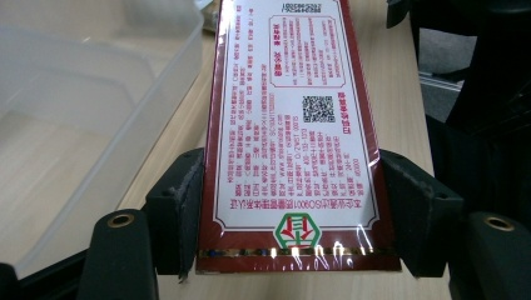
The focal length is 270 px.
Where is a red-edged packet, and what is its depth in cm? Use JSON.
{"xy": [296, 216], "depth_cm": 8.3}
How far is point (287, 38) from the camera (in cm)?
11.9
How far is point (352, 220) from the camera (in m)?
0.08
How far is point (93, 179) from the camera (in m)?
0.14
